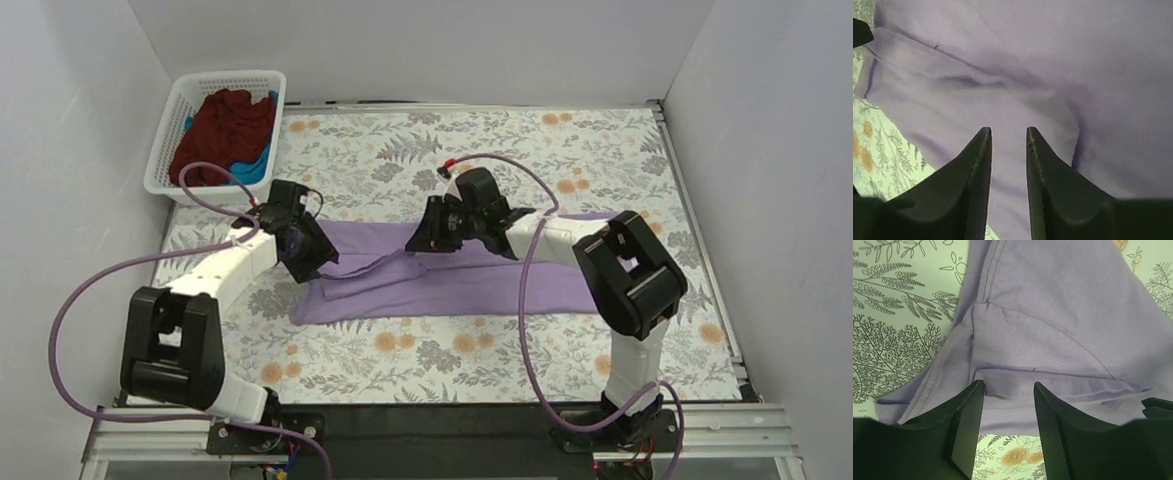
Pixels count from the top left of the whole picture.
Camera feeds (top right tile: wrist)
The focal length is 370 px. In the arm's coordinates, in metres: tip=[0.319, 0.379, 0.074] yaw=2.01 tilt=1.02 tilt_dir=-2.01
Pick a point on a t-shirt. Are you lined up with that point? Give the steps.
T-shirt: at (1133, 27)
Spot straight below the gripper: (1080, 115)
Error right in the image ≈ 0.028 m
Error up in the image ≈ 0.043 m
Image right, in the arm's axes = (cos(yaw), sin(yaw)) = (cos(2.01), sin(2.01)) = (-0.425, 0.905)
Image up, in the arm's axes = (-sin(yaw), cos(yaw)) = (-0.905, -0.425)
Move = error right × image right + error up × image up = 0.028 × (-0.425, 0.905) + 0.043 × (-0.905, -0.425) = (-0.051, 0.007) m
New position = tip + move = (0.319, 0.379) + (-0.051, 0.007) = (0.268, 0.386) m
Length of the move = √((-0.051)² + 0.007²) = 0.051 m
Lined up (within 0.02 m)? 0.051 ≥ 0.02, so no
